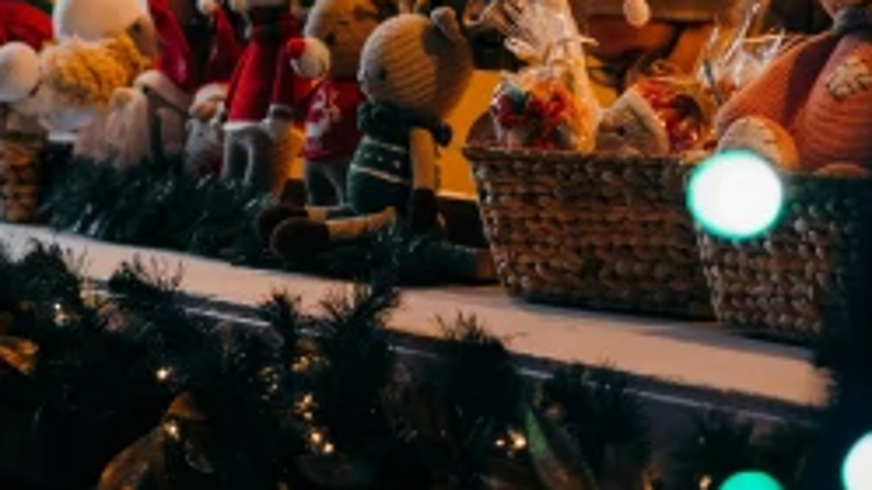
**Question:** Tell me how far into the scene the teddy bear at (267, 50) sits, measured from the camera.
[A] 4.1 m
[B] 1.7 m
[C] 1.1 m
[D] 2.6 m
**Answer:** A

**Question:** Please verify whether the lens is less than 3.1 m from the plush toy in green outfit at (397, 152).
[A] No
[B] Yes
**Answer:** A

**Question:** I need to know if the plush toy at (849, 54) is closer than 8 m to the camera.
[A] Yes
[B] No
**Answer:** A

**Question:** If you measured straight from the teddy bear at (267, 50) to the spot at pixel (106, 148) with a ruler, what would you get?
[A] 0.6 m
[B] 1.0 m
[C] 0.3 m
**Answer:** C

